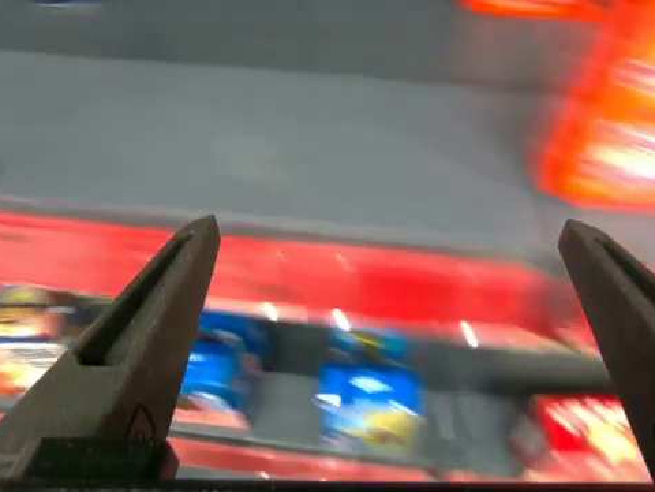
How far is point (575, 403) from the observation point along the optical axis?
444mm

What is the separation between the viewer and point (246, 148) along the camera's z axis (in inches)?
10.36

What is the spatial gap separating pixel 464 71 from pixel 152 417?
29.9 centimetres

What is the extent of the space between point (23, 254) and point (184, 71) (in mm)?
156

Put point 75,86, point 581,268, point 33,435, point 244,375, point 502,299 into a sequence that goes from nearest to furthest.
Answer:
point 33,435 → point 581,268 → point 502,299 → point 75,86 → point 244,375

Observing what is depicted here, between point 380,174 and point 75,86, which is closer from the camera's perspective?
point 380,174

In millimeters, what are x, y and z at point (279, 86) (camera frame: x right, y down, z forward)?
(-32, -106, 302)

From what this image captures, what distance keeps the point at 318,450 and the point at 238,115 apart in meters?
0.413

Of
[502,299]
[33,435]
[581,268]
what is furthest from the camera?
[502,299]

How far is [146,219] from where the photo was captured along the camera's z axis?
232 mm

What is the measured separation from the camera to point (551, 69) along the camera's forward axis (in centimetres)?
30.5

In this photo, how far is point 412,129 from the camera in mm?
269

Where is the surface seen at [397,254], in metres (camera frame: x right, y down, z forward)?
(0.034, 0.004, 0.214)

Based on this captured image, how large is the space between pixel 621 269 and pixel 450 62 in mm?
258

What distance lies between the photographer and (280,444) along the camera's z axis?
0.542m

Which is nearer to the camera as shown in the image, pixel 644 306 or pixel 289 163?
pixel 644 306

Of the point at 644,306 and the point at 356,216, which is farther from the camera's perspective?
the point at 356,216

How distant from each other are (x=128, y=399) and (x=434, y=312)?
0.174m

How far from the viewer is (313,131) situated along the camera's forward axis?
0.271 m

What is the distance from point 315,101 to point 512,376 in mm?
464

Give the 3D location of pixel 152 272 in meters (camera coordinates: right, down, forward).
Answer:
(-0.038, 0.006, 0.100)

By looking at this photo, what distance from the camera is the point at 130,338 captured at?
0.086 metres

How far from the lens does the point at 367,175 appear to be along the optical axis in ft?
0.806
